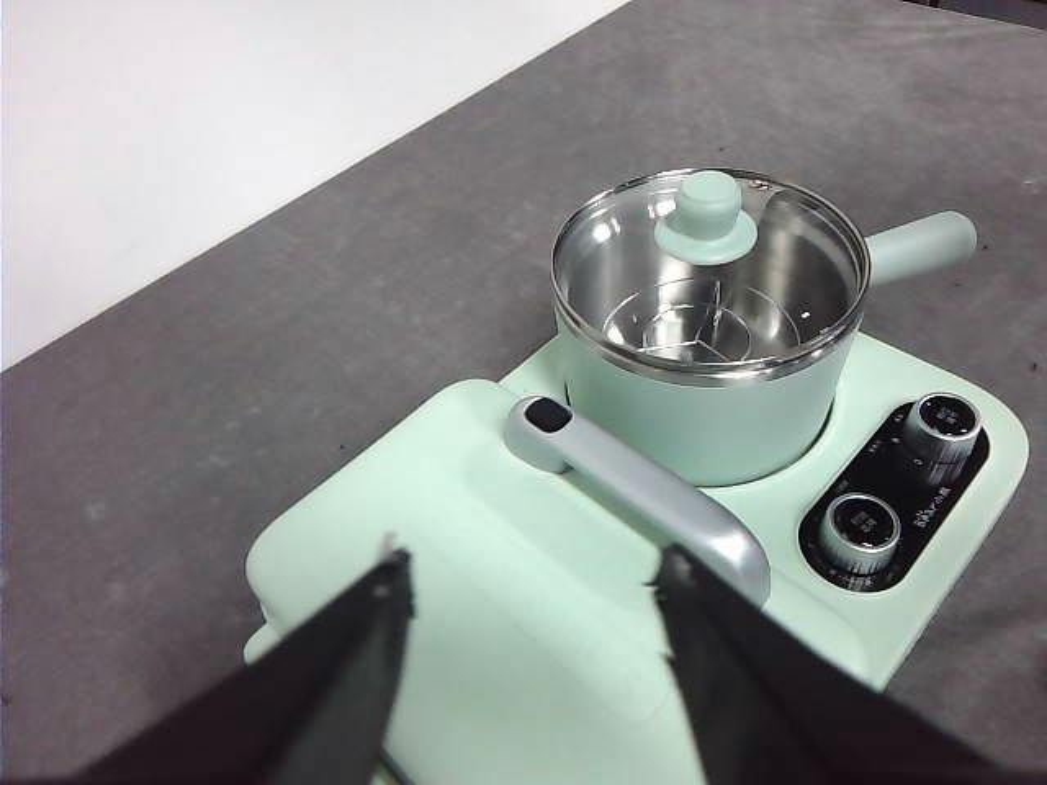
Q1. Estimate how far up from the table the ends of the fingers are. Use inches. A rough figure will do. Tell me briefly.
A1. The tips are 11 inches up.

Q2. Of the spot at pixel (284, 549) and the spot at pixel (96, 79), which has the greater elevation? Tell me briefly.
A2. It's the spot at pixel (96, 79).

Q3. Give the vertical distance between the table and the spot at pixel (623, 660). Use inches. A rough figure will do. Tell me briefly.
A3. Its height is 4 inches.

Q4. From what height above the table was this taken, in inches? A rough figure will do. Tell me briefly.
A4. The camera is at 15 inches.

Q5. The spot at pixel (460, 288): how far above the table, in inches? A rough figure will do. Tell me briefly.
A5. It's 0 inches up.

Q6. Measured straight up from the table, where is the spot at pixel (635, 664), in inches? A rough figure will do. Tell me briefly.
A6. Its height is 4 inches.

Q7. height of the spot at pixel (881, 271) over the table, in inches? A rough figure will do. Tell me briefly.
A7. It's 4 inches up.

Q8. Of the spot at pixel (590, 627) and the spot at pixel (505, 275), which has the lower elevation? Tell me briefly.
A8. It's the spot at pixel (505, 275).

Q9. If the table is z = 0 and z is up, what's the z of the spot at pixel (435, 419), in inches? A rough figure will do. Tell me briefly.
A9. Its height is 3 inches.

